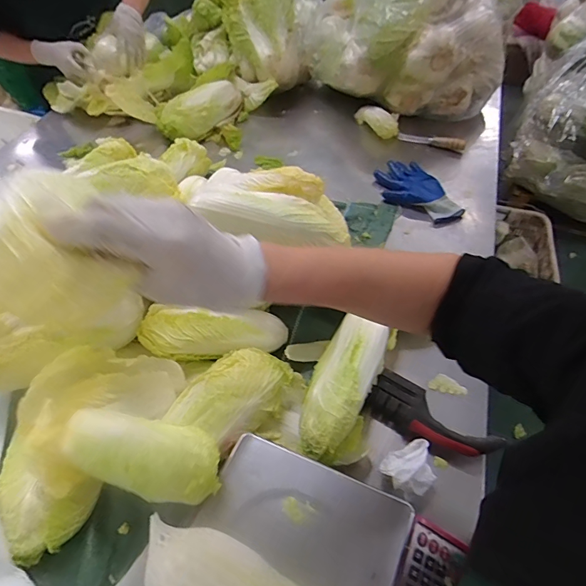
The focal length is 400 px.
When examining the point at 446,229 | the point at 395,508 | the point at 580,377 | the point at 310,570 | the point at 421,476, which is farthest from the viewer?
the point at 446,229

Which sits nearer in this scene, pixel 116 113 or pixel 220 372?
pixel 220 372

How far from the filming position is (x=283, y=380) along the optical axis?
1.963ft

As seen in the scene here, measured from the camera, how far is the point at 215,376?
1.868 feet

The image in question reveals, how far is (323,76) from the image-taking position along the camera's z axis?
1.223 metres

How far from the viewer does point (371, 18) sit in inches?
41.19

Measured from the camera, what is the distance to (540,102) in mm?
1738

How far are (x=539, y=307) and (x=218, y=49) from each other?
1.371 metres

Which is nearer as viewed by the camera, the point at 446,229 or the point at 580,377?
the point at 580,377

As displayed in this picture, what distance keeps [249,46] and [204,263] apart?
1176 mm

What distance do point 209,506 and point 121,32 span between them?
51.31 inches

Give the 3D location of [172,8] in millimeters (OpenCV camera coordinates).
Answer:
(-617, -1459, 2188)

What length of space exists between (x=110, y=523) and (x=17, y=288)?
1.451ft

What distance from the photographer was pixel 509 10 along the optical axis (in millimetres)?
1925

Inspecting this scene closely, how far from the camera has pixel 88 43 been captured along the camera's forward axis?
130.2 centimetres

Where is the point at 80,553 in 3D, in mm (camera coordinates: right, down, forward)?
(-267, 329, 502)

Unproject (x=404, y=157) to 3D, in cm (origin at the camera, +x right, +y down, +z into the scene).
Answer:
(30.4, -36.7, 111.2)

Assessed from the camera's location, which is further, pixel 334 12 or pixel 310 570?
pixel 334 12

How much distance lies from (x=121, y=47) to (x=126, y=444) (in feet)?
3.966

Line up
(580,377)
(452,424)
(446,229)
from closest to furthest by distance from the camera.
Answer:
(580,377)
(452,424)
(446,229)

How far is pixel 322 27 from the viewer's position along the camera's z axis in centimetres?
128.4

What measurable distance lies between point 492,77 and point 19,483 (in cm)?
134.6

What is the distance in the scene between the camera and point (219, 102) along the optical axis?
117.9 cm
